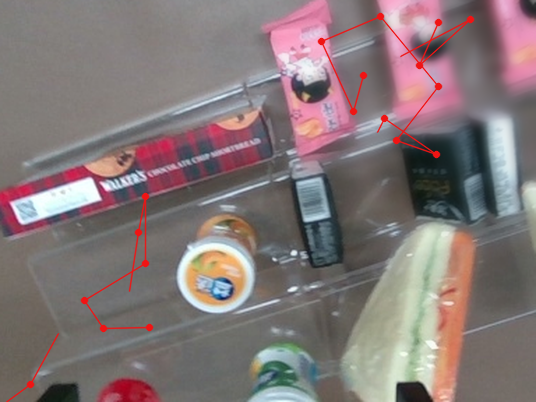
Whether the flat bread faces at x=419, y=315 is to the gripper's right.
yes

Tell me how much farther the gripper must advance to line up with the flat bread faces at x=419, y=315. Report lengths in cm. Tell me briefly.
Roughly 19.4cm.

